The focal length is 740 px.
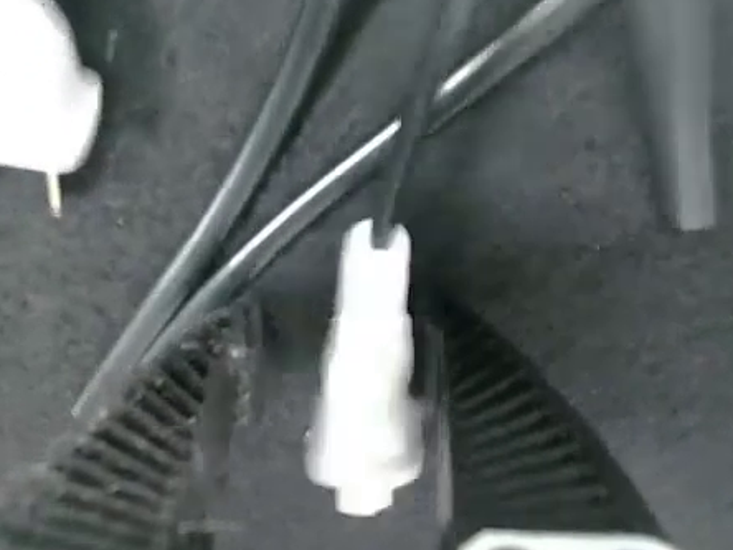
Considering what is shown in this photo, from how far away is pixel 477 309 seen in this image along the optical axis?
11.4cm

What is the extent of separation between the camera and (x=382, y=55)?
94 millimetres

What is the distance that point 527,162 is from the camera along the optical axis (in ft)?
0.332

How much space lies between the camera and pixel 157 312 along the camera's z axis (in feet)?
0.377

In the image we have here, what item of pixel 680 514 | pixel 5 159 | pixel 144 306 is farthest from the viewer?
pixel 680 514

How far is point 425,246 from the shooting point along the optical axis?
0.357 ft

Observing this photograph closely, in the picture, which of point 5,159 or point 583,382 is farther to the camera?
point 583,382

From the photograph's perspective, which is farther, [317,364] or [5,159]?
[317,364]

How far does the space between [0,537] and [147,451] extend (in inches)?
0.76

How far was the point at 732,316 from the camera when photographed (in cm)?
11.3

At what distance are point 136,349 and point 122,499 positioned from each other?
0.034 m

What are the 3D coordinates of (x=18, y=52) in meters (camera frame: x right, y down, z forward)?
(-0.040, -0.025, 0.083)

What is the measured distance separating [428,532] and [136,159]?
0.088 meters

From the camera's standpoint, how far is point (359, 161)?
0.329ft

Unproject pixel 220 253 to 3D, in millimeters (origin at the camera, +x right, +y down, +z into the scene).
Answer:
(-22, -3, 110)

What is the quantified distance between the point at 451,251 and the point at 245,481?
6.1cm

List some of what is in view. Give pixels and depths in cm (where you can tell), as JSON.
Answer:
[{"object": "thin black cords", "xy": [322, 197]}, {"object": "small white two-prong plug", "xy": [368, 392], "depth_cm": 10.7}]

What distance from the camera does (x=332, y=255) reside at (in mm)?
110
